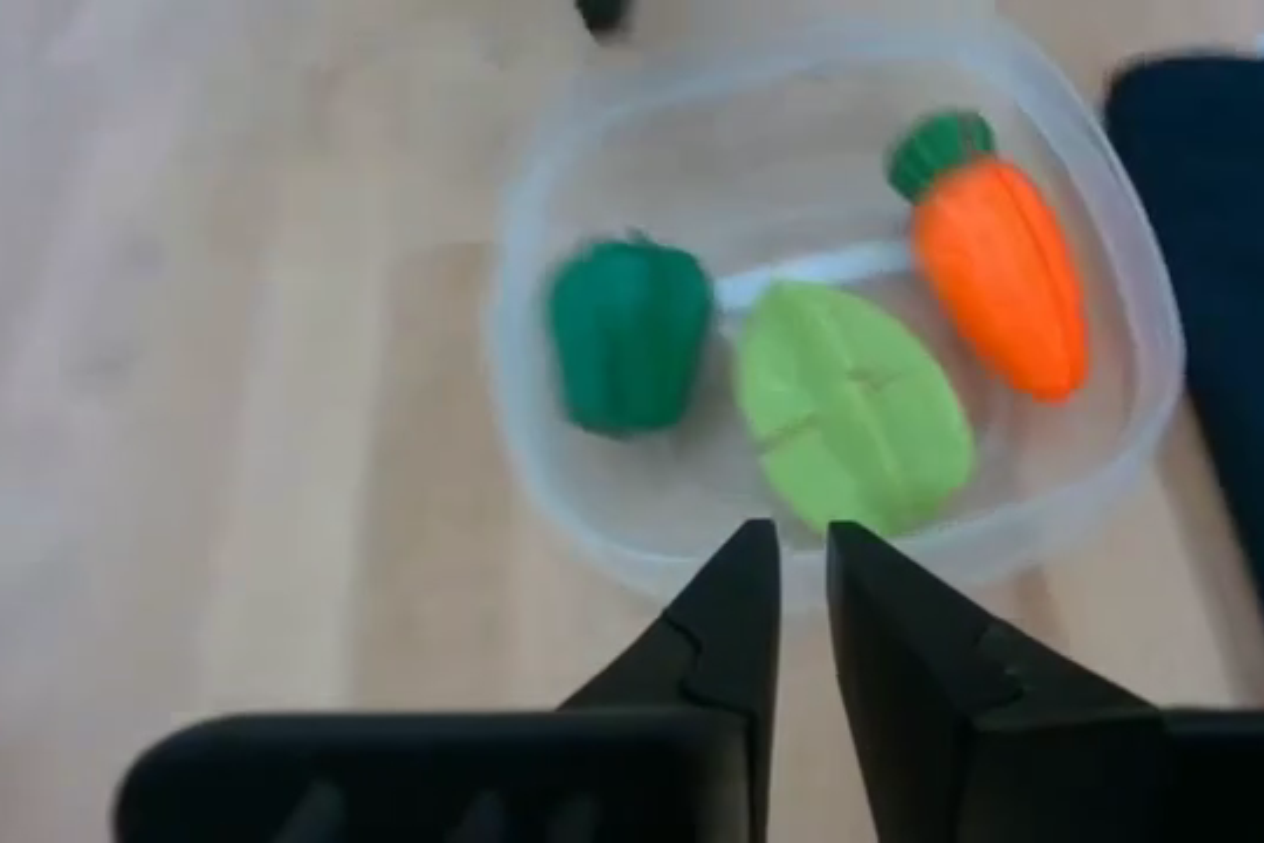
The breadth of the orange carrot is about 3.7 centimetres.
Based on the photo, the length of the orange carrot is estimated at 8.8 centimetres.
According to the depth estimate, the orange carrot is 19.8 centimetres from the camera.
